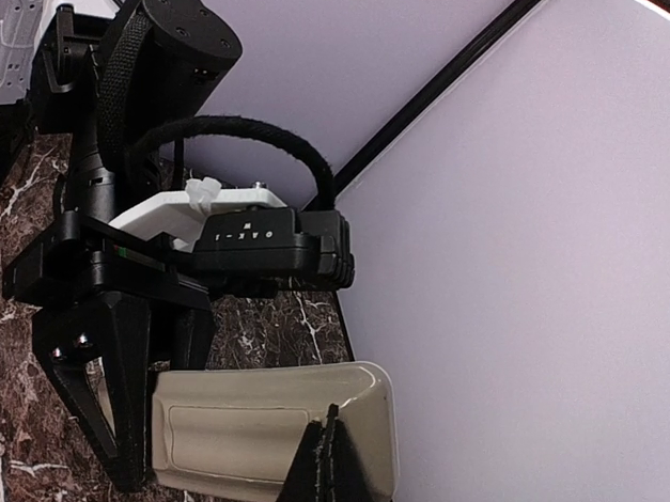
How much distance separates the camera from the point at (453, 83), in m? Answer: Approximately 0.764 metres
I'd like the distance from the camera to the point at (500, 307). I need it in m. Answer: Approximately 0.568 metres
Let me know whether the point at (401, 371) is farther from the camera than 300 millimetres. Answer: Yes
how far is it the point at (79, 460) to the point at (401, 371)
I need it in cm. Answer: Approximately 56.8 centimetres
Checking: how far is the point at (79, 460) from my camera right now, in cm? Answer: Approximately 30.5 centimetres
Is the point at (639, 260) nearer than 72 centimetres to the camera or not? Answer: Yes
